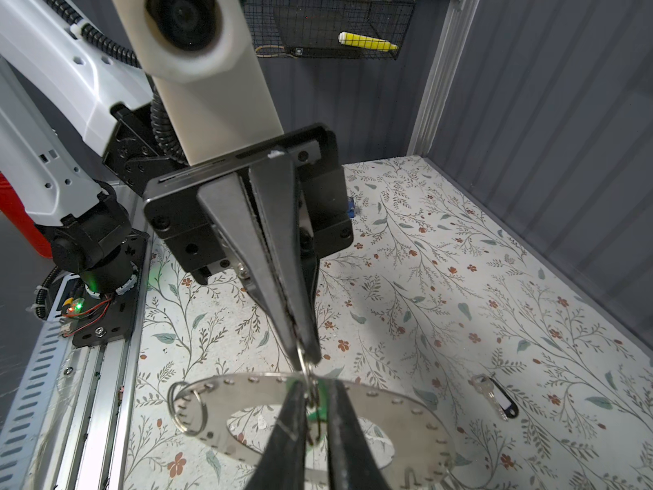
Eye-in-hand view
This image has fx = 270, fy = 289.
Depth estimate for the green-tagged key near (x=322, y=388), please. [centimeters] It's roughly 9.2 cm from the lens.
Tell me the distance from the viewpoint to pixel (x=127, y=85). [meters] 0.213 m.
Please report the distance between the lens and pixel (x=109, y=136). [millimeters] Looks like 212 mm.
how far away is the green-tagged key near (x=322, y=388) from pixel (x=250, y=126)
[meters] I'd say 0.114 m.
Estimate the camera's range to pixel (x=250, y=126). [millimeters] I'd estimate 135 mm.
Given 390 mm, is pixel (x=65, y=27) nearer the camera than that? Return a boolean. true
